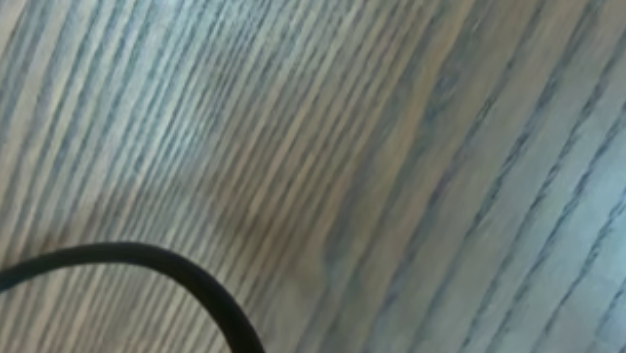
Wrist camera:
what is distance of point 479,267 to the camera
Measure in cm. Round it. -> I'd say 17 centimeters.
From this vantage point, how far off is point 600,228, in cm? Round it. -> 17 centimeters or so.
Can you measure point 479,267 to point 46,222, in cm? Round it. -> My estimate is 12 centimeters.
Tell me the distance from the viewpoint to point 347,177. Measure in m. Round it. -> 0.17 meters from the camera.
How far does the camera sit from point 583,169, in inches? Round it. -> 7 inches.
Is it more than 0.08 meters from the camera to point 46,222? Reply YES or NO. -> YES
